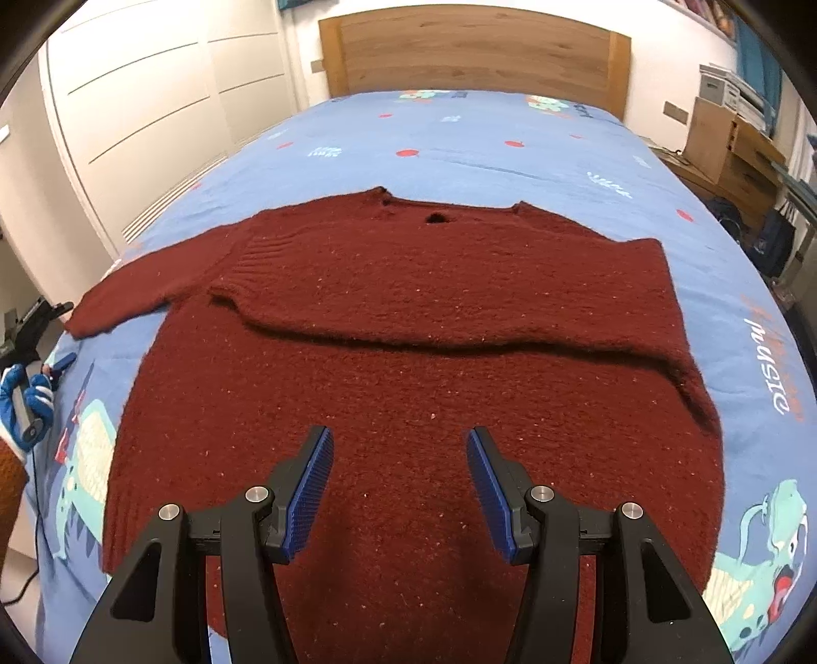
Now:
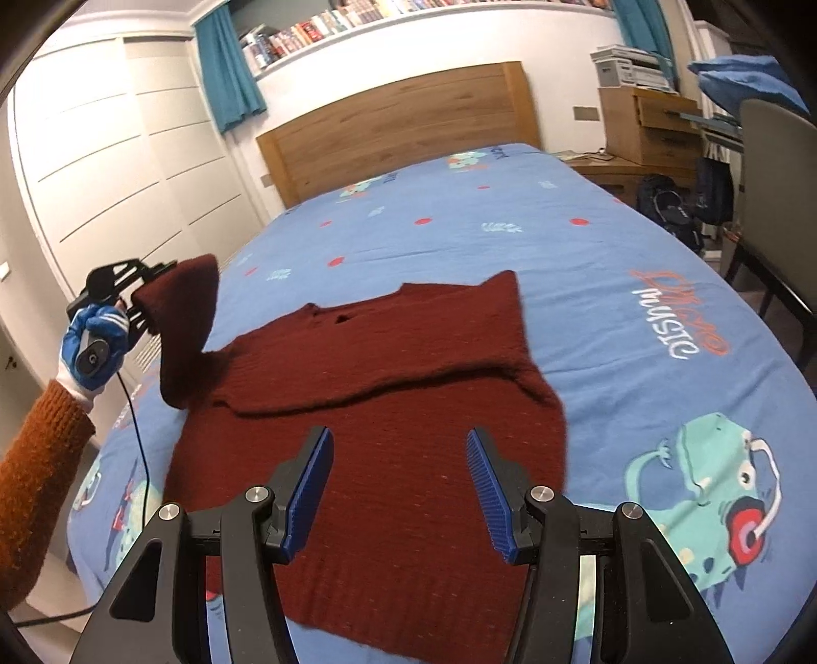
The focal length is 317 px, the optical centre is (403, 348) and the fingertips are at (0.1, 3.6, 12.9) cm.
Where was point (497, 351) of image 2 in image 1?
[669, 341]
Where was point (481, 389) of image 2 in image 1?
[645, 386]
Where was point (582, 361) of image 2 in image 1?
[718, 381]
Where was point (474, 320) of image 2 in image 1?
[631, 286]
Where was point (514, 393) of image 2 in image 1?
[676, 402]
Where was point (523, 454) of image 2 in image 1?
[687, 486]
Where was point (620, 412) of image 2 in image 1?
[742, 453]
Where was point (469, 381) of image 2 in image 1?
[631, 369]
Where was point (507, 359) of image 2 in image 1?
[682, 357]
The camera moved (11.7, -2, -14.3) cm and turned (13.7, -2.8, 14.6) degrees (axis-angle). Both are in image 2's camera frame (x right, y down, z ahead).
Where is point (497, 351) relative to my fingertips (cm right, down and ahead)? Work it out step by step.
Match in image 1: (669, 341)
Lens distortion: too large to triangulate
Depth by eye ~ 31.7 cm
Right of the camera ~ 9.6 cm
Down from the camera ~ 0.4 cm
From the fingertips = (right, down, depth) - fingertips = (9.6, 0.4, 31.7) - (0.1, 3.6, 12.9) = (9.5, -3.2, 18.8) cm
If I closed now, would that point be between the fingertips? no
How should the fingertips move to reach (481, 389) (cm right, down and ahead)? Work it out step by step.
Match in image 1: (645, 386)
Lens distortion: too large to triangulate
Depth by eye ~ 31.1 cm
Right of the camera ~ 7.8 cm
Down from the camera ~ 4.2 cm
From the fingertips = (right, down, depth) - fingertips = (7.8, 4.2, 31.1) - (0.1, 3.6, 12.9) = (7.7, 0.6, 18.2) cm
If I closed now, would that point be between the fingertips? no
